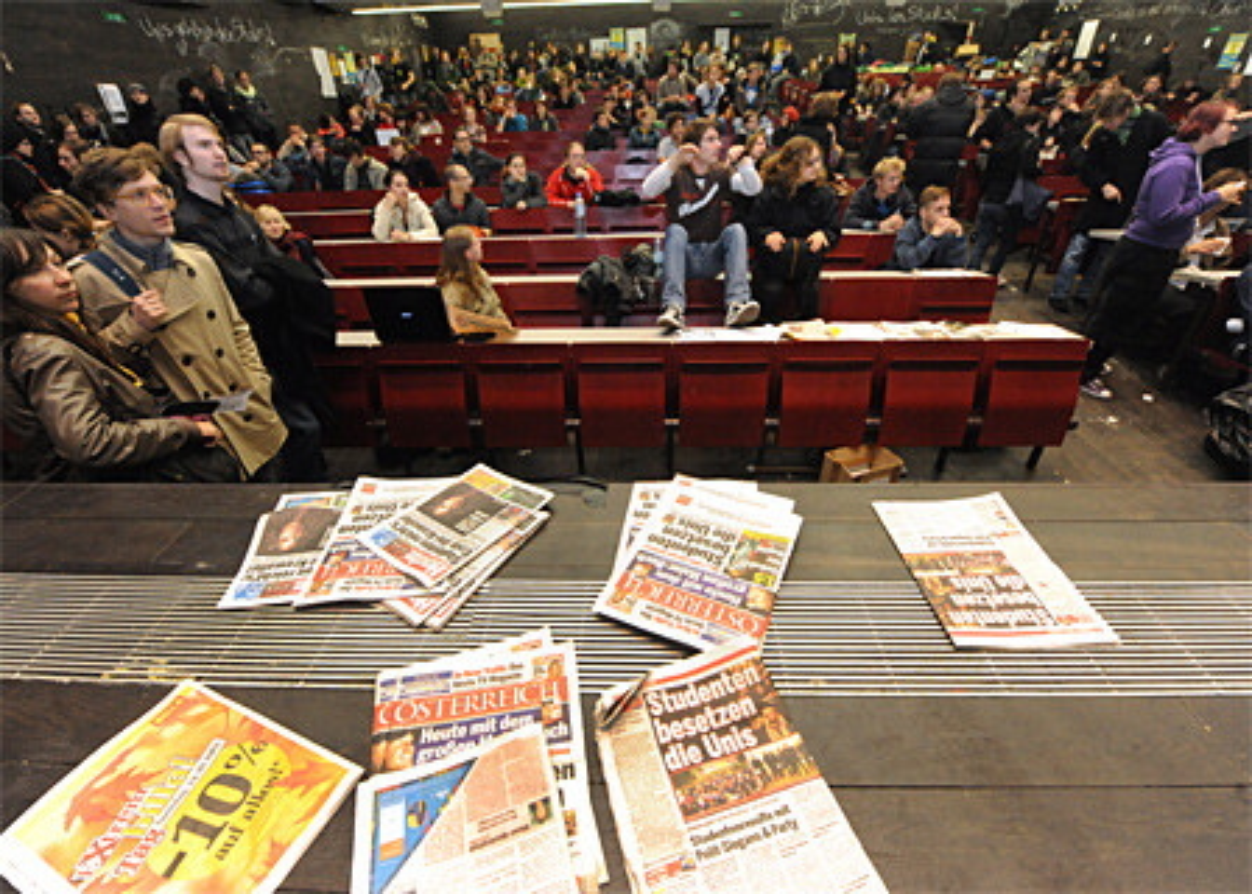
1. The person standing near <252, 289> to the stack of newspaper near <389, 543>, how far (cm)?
roughly 118 centimeters
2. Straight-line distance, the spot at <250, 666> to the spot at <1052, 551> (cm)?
roughly 153 centimeters
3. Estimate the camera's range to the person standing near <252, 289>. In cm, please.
roughly 205 centimeters
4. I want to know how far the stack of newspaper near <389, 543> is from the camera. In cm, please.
roughly 135 centimeters
